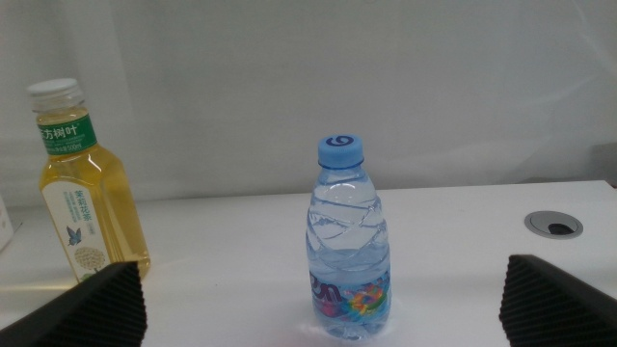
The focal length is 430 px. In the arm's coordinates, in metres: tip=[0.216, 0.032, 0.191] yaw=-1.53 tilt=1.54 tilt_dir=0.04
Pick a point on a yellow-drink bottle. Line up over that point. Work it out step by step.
Yellow-drink bottle: pixel (87, 193)
Going straight down, the gripper lands: below the image
Gap right in the image ≈ -0.202 m
Gap up in the image ≈ 0.243 m
Image right, in the arm's axes = (cos(yaw), sin(yaw)) = (cos(-1.53), sin(-1.53)) = (0.041, -0.999)
Image up, in the arm's axes = (-sin(yaw), cos(yaw)) = (0.999, 0.041)
Move = gap right · image right + gap up · image up = -0.202 · (0.041, -0.999) + 0.243 · (0.999, 0.041) = (0.234, 0.212) m
Goal = tip + move = (0.216, 0.032) + (0.234, 0.212) = (0.450, 0.244) m
Distance to move = √(0.234² + 0.212²) = 0.316 m
Already lined up (within 0.02 m)? 0.316 ≥ 0.02, so no
